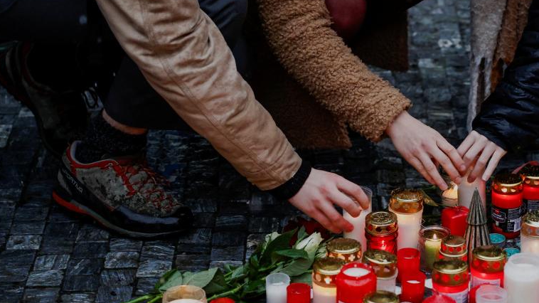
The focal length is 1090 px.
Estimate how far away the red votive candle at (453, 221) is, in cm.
304.5
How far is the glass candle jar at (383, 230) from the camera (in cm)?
285.7
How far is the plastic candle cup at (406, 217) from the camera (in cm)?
299.4
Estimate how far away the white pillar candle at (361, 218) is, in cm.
295.3
